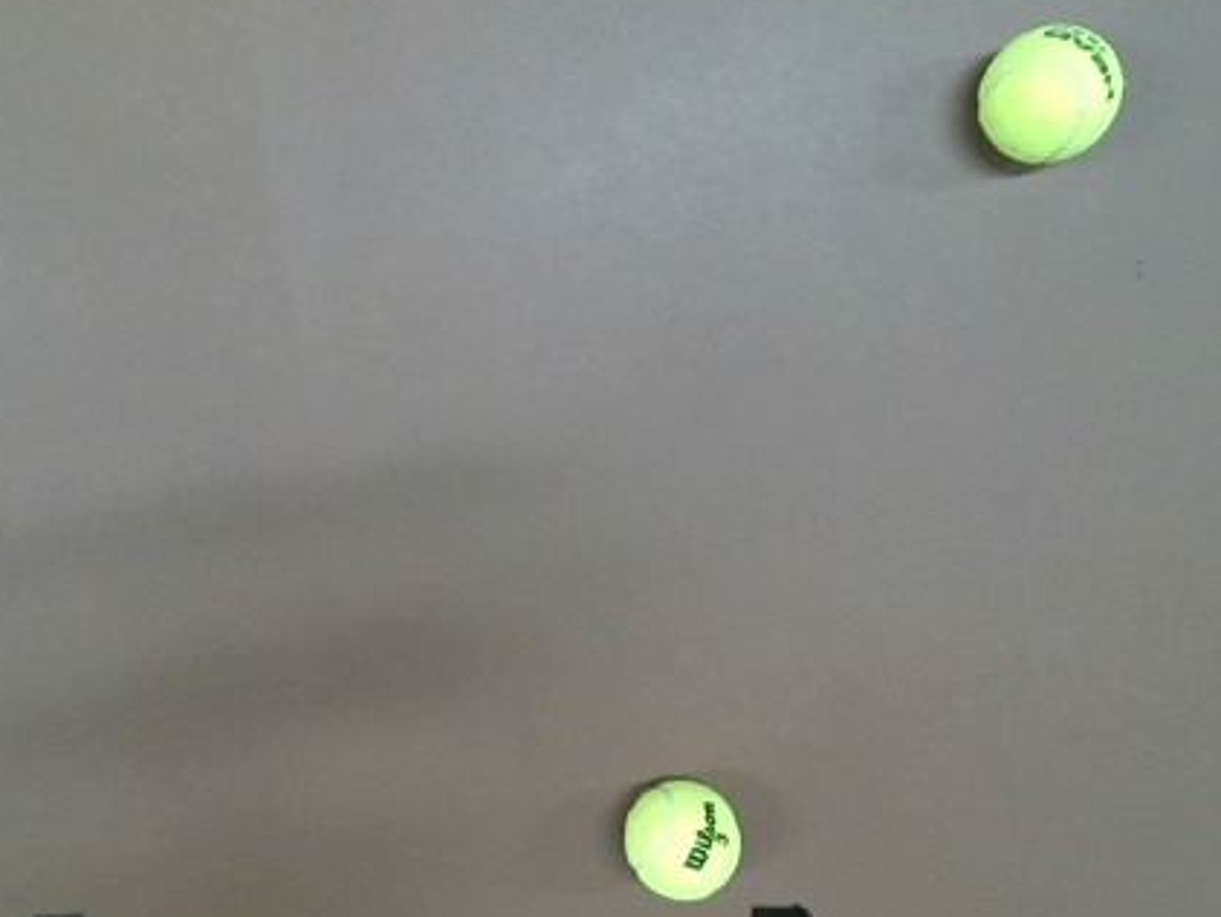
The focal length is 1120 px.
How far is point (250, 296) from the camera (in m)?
0.641
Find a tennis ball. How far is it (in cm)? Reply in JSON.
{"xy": [1051, 94], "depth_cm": 55.0}
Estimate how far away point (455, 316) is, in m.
0.640
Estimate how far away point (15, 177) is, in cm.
63.0
